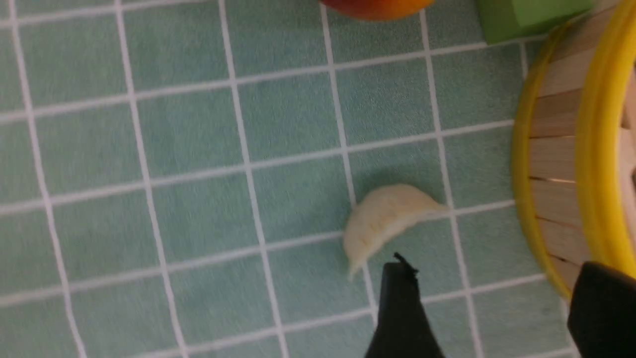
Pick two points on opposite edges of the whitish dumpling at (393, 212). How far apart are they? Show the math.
Physical size ≈ 4.9 cm
Edges: (343, 246), (424, 192)
Size in pixels = √((424 − 343)² + (246 − 192)²) = 97 px
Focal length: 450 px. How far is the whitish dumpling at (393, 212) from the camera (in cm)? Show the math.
Depth = focal length × physical size / size in pixels = 450 × 4.9 / 97 = 22.7 cm
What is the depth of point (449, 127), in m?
0.23
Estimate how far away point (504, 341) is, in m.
0.23
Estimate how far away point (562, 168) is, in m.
0.19
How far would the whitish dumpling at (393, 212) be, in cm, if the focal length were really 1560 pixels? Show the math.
Depth = focal length × physical size / size in pixels = 1560 × 4.9 / 97 = 78.8 cm
